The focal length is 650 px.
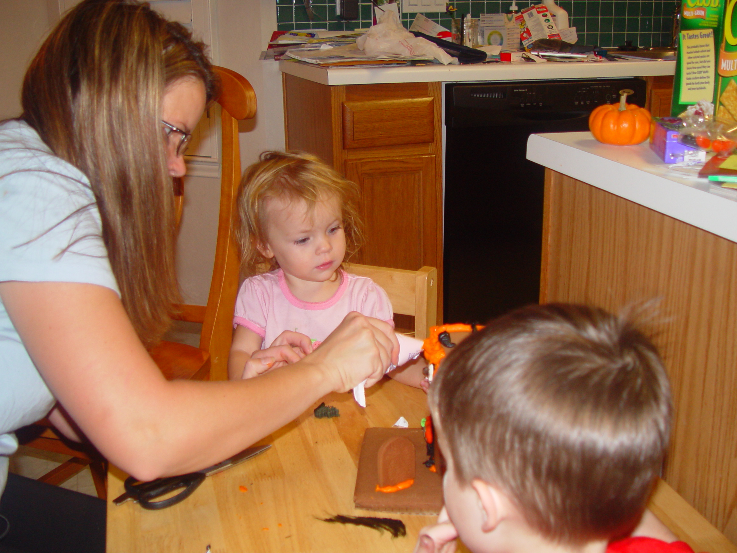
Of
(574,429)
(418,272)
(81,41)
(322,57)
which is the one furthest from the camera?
(322,57)

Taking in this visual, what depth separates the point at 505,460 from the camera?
51 centimetres

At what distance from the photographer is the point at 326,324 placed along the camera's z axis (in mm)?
1414

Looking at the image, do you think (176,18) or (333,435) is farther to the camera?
(176,18)

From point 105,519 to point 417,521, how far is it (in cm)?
59

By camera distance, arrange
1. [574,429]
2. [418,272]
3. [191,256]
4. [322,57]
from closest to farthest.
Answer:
[574,429], [418,272], [322,57], [191,256]

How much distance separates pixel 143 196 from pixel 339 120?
1.49 metres

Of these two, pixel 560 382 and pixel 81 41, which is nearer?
pixel 560 382

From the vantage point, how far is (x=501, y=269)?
252cm

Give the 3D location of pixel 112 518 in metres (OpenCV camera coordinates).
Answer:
(-0.28, 0.27, 0.71)

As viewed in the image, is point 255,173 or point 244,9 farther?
point 244,9

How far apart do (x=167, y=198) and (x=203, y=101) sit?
0.56 ft

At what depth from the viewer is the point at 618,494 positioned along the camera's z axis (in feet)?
1.69

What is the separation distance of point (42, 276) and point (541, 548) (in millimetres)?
520

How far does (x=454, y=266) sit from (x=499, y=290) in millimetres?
211

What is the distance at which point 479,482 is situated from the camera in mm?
527

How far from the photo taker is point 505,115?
2316mm

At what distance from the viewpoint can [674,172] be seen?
0.89m

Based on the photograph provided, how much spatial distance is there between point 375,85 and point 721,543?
184cm

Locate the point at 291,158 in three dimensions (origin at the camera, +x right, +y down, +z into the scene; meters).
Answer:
(-0.17, -0.26, 1.44)

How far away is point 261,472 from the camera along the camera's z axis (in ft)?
2.57

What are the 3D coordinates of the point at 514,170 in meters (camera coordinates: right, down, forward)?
(0.53, -0.39, 2.39)

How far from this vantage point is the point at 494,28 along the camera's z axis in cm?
279
